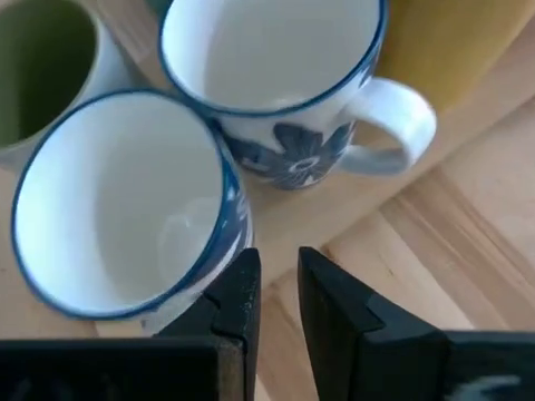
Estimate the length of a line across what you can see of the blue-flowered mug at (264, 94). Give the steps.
Real span ≈ 8.2 cm
Edge pixels: (182, 94), (418, 94)
Apparent span = 418 − 182 = 236 px
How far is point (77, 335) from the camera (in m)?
0.271
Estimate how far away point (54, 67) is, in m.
0.227
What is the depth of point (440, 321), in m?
0.225
